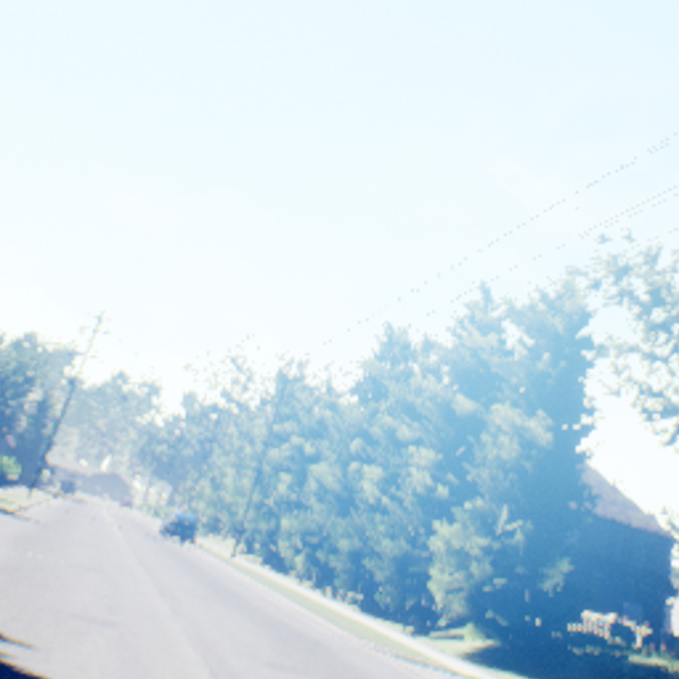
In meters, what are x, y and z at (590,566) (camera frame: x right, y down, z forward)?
(16.44, 14.05, 57.97)

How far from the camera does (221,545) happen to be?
217 feet

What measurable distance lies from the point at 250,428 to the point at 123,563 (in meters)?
49.0

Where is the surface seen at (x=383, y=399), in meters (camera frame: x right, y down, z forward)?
(2.14, 2.39, 40.21)

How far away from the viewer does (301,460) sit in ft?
169

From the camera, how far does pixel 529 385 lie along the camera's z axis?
25.0 meters

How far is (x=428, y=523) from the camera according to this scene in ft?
96.5

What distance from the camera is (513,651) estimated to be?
23844mm

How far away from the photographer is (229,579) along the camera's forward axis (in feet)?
101

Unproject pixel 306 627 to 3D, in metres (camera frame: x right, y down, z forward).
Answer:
(-0.66, 6.21, 20.80)

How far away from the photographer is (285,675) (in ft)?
40.6

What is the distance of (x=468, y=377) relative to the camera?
101ft

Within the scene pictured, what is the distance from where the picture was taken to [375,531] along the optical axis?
2938 centimetres

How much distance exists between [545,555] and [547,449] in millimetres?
2697
